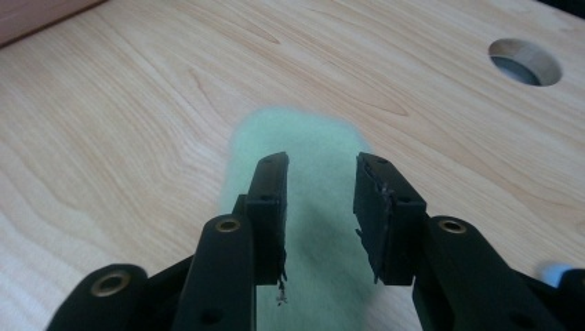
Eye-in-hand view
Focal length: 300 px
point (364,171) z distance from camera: 8.6 centimeters
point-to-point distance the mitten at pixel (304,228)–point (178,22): 18.3 centimeters
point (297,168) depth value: 11.4 centimeters
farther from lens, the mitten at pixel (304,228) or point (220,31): point (220,31)
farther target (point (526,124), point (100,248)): point (526,124)
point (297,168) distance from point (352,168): 2.1 centimeters
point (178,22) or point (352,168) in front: point (352,168)
